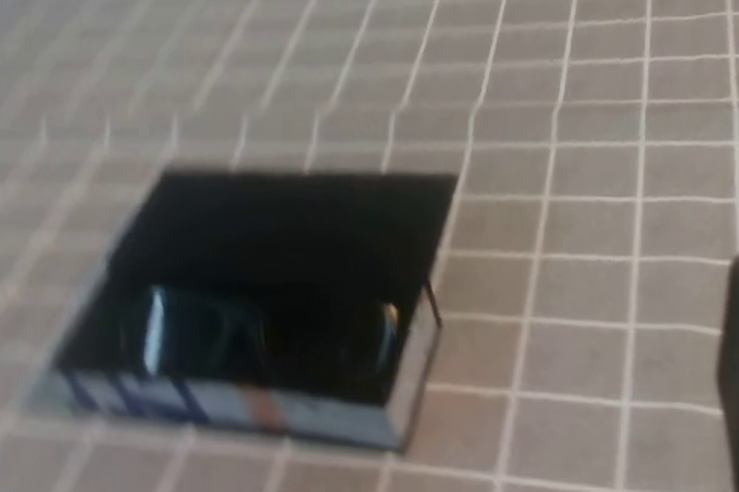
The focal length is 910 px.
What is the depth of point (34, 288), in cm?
51.4
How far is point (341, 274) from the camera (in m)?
0.418
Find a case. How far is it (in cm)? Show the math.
Location: (294, 227)
Endpoints: (99, 273), (440, 315)
Apparent size = sqrt((440 - 99)**2 + (315 - 273)**2) = 344 px
Physical size ~ 17.0 cm
Depth = focal length * physical size / apparent size = 910 * 17.0 / 344 = 45.0 cm
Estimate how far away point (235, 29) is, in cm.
66.2
